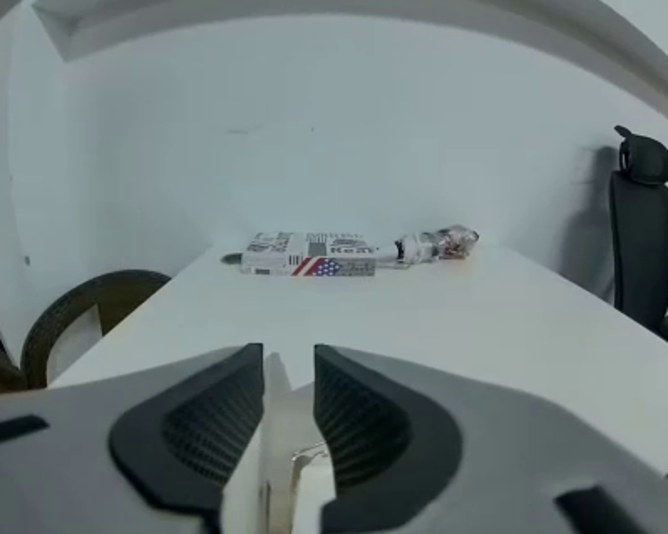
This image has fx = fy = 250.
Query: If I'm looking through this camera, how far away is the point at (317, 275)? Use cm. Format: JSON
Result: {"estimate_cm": 48.4}
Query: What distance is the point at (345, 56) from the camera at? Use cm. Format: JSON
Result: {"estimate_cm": 46.5}
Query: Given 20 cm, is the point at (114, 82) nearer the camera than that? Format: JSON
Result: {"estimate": false}
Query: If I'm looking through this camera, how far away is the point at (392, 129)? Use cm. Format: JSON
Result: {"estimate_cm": 54.2}
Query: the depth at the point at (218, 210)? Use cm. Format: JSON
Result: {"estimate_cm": 57.7}
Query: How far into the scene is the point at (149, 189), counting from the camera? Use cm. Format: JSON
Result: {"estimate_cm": 53.6}
